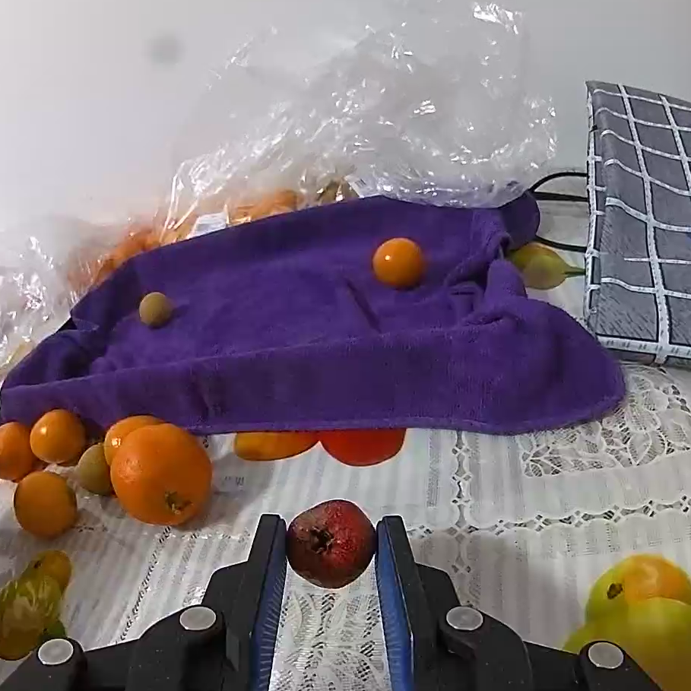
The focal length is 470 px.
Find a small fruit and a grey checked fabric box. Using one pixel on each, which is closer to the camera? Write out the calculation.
Small fruit: pixel (331, 539), depth ≈ 11.0 cm
Grey checked fabric box: pixel (673, 169), depth ≈ 23.5 cm
Compare the depths: 11.0 < 23.5
Closer: small fruit
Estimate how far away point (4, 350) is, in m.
0.41
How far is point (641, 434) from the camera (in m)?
0.15
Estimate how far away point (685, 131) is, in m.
0.24
